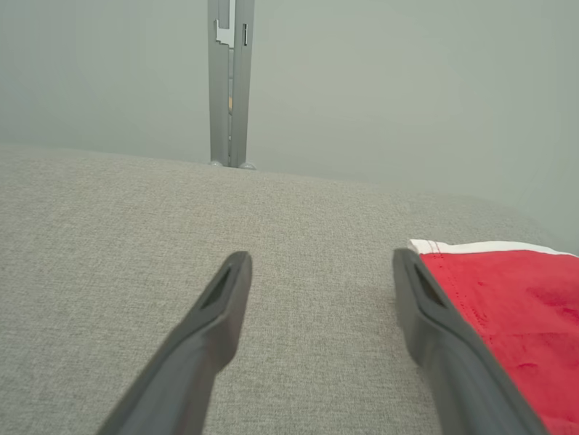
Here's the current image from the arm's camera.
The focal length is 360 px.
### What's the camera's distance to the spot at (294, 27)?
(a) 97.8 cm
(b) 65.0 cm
b

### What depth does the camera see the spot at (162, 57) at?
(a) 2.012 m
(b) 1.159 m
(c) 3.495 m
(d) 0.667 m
d

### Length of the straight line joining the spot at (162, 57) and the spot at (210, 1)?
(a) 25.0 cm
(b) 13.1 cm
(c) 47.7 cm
b

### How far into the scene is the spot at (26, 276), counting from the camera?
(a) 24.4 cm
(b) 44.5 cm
a

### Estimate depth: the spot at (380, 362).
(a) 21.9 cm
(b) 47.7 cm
a

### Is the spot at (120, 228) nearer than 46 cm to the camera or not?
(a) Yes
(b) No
a

